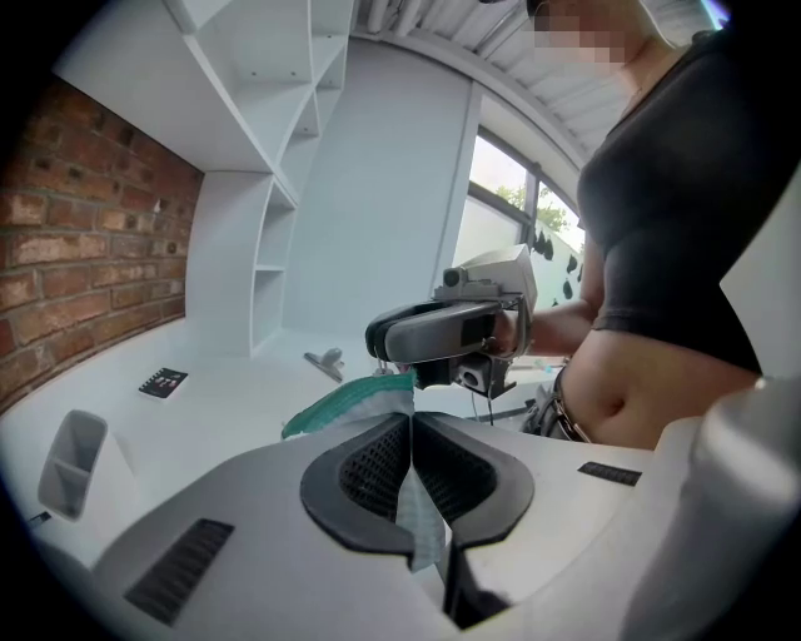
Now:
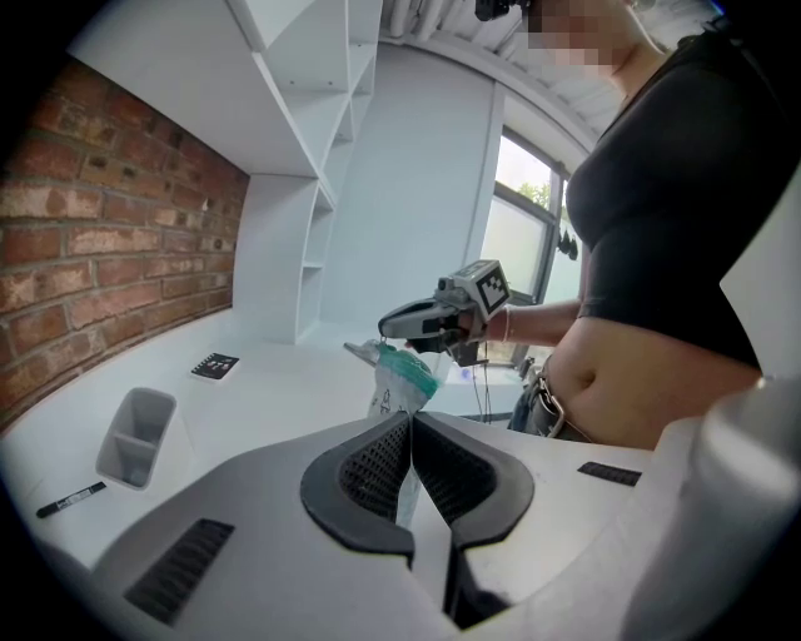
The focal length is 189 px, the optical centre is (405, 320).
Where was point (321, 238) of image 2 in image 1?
[282, 239]
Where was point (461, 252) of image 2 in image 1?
[433, 253]
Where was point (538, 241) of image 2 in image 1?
[513, 241]
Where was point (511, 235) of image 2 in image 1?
[485, 236]
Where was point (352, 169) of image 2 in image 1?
[318, 167]
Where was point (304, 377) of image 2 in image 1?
[255, 394]
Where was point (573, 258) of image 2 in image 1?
[549, 258]
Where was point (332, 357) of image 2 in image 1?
[290, 369]
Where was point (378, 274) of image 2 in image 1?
[346, 278]
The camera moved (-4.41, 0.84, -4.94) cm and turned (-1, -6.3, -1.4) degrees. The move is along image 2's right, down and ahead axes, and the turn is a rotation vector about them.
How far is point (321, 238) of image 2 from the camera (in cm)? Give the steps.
In image 1: (282, 239)
Lens distortion: too large to triangulate
Depth ≈ 72.8 cm
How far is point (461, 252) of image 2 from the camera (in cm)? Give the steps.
In image 1: (433, 253)
Lens distortion: small
Without the rotation = (433, 253) rotated by (1, 6.3, 1.4) degrees = (457, 249)
Shift in x = 457 − 461 = -4 px, too small to triangulate
Depth ≈ 105.6 cm
